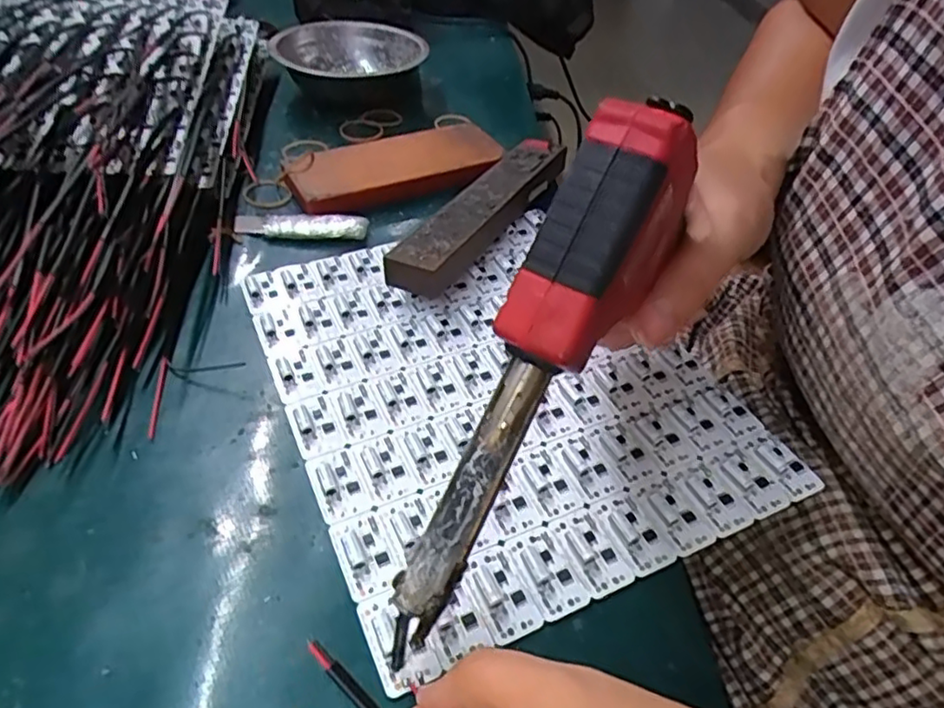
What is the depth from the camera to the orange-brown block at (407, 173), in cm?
45.3
